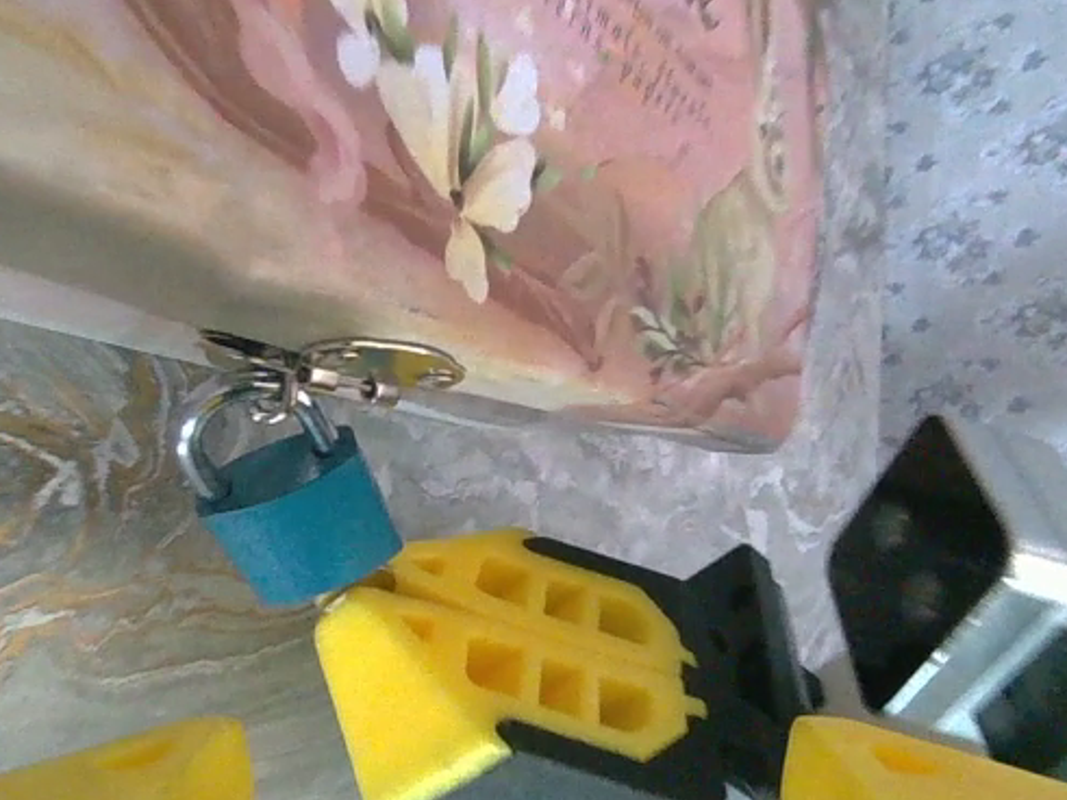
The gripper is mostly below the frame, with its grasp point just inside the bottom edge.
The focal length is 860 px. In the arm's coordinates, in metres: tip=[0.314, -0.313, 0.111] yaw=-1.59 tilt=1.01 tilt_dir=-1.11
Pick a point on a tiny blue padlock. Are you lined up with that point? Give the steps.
Tiny blue padlock: at (298, 514)
Going straight down, the gripper lands at: (76, 633)
Error right in the picture ≈ 0.006 m
Error up in the picture ≈ 0.024 m
Picture right, in the arm's axes = (cos(yaw), sin(yaw)) = (cos(-1.59), sin(-1.59)) = (-0.019, -1.000)
Picture up, in the arm's axes = (-sin(yaw), cos(yaw)) = (1.000, -0.019)
Move = error right · picture right + error up · picture up = 0.006 · (-0.019, -1.000) + 0.024 · (1.000, -0.019) = (0.024, -0.006) m
Target = tip + move = (0.314, -0.313) + (0.024, -0.006) = (0.338, -0.319) m
Distance to move = √(0.024² + (-0.006)²) = 0.025 m
Lined up (within 0.02 m)? 0.025 ≥ 0.02, so no
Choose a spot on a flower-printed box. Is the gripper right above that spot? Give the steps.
Flower-printed box: at (516, 144)
Going straight down, the gripper lands at: (76, 633)
Error right in the picture ≈ 0.009 m
Error up in the picture ≈ 0.070 m
Picture right, in the arm's axes = (cos(yaw), sin(yaw)) = (cos(-1.59), sin(-1.59)) = (-0.019, -1.000)
Picture up, in the arm's axes = (-sin(yaw), cos(yaw)) = (1.000, -0.019)
Move = error right · picture right + error up · picture up = 0.009 · (-0.019, -1.000) + 0.070 · (1.000, -0.019) = (0.070, -0.010) m
Target = tip + move = (0.314, -0.313) + (0.070, -0.010) = (0.384, -0.323) m
Distance to move = √(0.070² + (-0.010)²) = 0.071 m
Lined up (within 0.02 m)? 0.071 ≥ 0.02, so no
